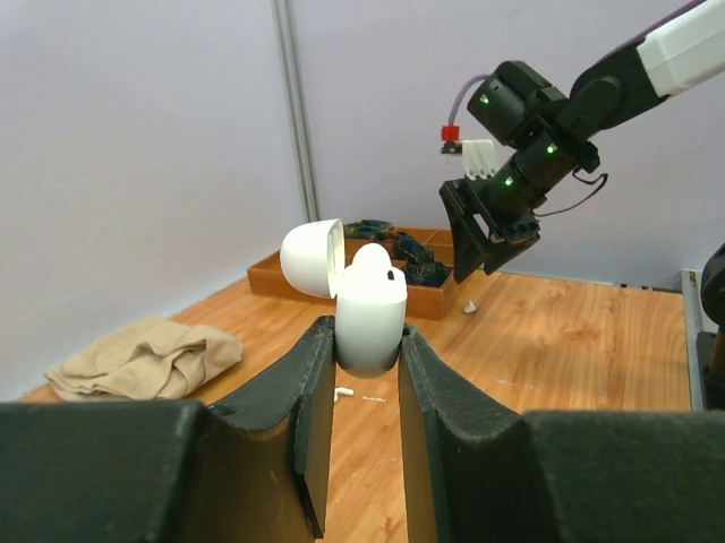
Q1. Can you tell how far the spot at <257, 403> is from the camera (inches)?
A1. 3.1 in

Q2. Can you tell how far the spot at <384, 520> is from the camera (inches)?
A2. 13.7 in

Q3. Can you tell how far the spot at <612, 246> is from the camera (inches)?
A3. 29.3 in

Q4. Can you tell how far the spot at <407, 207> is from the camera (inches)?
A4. 36.1 in

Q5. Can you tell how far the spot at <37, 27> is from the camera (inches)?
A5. 21.6 in

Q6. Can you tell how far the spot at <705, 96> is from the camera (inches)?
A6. 24.2 in

